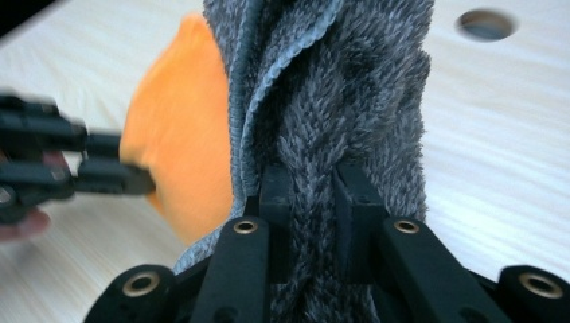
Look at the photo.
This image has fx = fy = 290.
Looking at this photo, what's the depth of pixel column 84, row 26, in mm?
Approximately 397 millimetres.

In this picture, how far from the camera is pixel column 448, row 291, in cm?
Maybe 5 centimetres.

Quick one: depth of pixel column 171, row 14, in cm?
It's roughly 38 centimetres from the lens.

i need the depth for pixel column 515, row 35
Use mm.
Approximately 273 millimetres.

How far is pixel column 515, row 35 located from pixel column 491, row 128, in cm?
Straight line: 12 centimetres.

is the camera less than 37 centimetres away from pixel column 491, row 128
Yes

